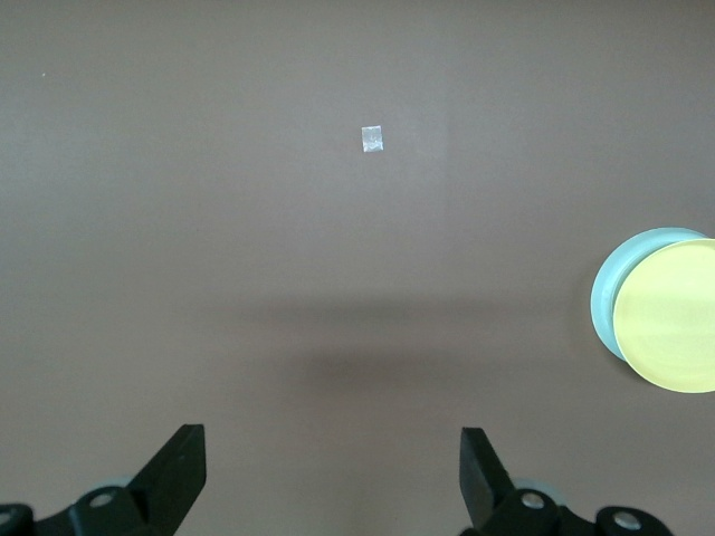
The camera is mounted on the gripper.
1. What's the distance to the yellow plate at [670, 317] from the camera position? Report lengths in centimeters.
About 52.5 centimeters.
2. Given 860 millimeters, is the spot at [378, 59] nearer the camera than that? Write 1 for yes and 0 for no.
1
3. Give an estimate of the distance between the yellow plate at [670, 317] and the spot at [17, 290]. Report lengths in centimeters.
About 84.9 centimeters.
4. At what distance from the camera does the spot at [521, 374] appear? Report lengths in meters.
About 0.566 meters.
